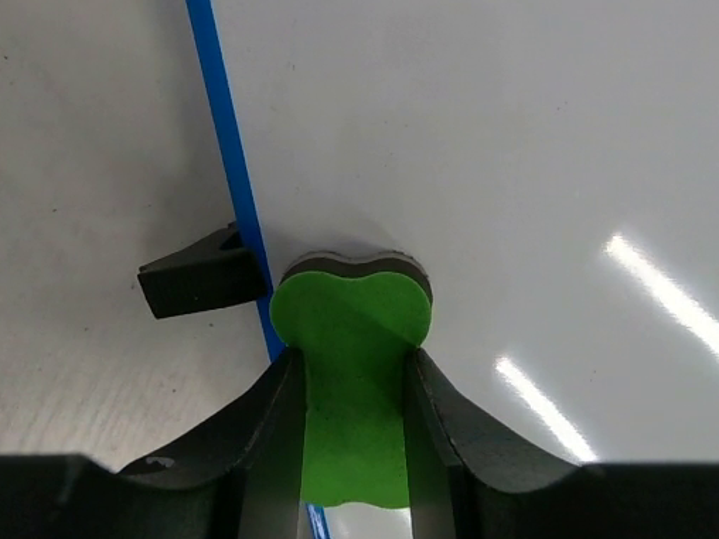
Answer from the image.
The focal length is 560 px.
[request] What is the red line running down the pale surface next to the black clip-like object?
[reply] The line is blue, not red, and it looks like a strip or edge on the pale surface.
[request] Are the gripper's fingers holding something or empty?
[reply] Holding something
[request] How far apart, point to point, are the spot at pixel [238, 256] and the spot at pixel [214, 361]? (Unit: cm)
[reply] 5.0
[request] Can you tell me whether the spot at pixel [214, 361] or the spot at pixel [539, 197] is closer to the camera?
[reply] spot at pixel [539, 197]
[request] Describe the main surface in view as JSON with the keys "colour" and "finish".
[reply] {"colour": "whitish grey", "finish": "glossy"}
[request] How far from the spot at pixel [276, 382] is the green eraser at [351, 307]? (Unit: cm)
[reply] 2.9
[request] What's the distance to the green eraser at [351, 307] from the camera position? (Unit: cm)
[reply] 13.3
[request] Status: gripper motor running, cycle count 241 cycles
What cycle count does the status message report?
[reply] 241 cycles
